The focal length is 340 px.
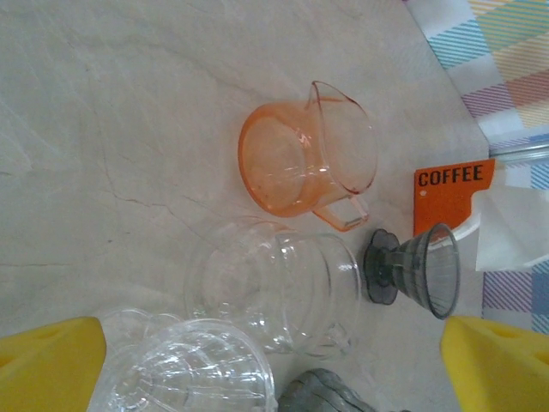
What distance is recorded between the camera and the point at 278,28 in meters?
0.34

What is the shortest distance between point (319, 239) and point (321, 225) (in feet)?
0.05

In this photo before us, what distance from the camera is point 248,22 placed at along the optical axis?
0.31 metres

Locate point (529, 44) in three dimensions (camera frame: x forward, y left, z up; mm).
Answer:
(569, -443, 278)

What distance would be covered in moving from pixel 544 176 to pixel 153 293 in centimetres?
92.5

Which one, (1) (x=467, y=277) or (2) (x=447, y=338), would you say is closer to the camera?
(2) (x=447, y=338)

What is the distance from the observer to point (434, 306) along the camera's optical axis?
1.255 feet

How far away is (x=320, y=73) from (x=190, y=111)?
184 millimetres

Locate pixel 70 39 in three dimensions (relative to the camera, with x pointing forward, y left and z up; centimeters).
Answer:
(20.6, 12.3, 10.4)

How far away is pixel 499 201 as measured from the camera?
44.6 centimetres

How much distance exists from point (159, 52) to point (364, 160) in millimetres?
181

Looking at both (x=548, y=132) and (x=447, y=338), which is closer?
(x=447, y=338)

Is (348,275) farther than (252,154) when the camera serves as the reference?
Yes

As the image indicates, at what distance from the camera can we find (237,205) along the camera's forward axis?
0.938 ft

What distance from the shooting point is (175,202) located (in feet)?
0.81

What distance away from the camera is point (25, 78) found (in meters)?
0.19

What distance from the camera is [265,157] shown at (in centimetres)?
31.0
